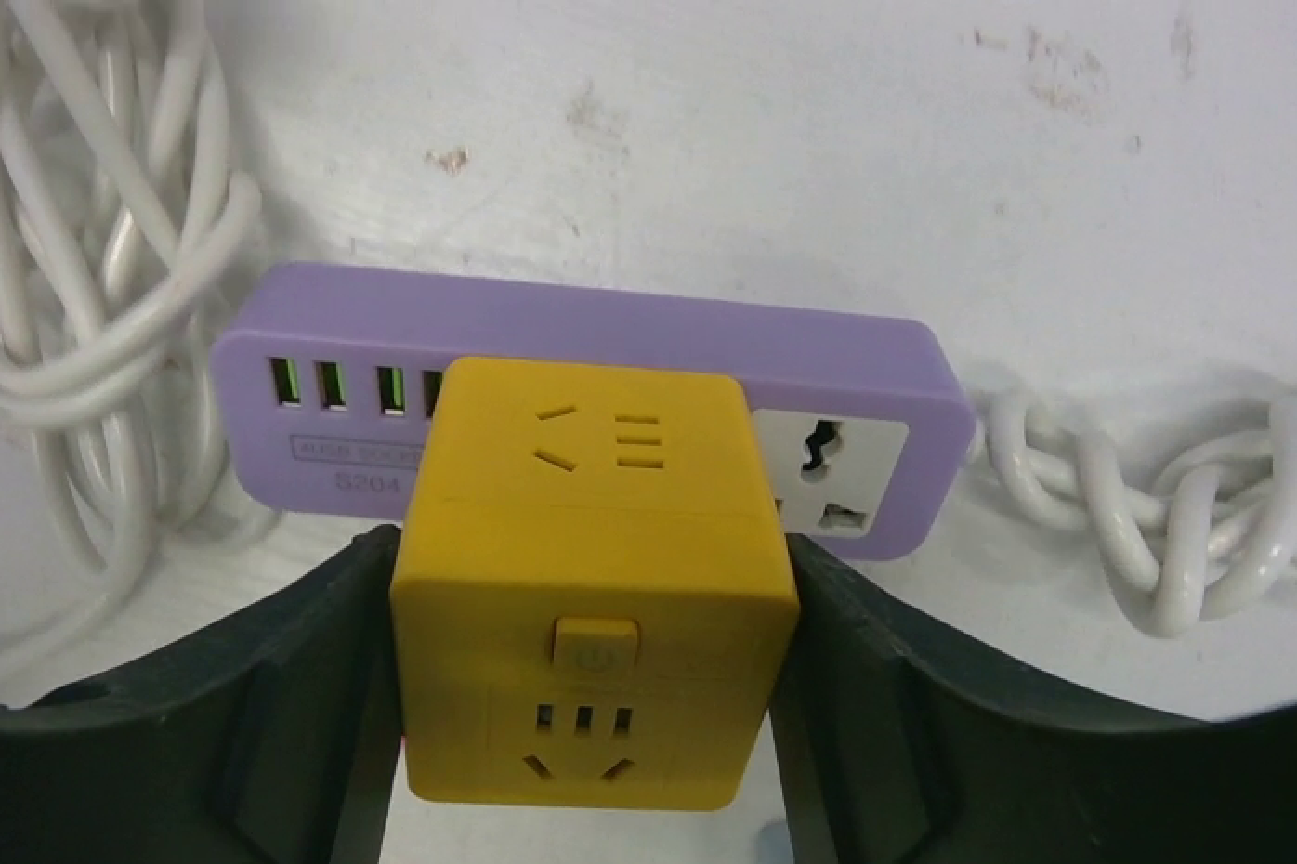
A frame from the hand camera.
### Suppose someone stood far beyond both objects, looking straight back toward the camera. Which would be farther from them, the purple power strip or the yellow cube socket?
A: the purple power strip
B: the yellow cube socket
B

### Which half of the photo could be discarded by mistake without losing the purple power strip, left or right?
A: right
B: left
A

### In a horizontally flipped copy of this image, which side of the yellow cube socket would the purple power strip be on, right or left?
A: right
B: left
A

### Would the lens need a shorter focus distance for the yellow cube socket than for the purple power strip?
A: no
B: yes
B

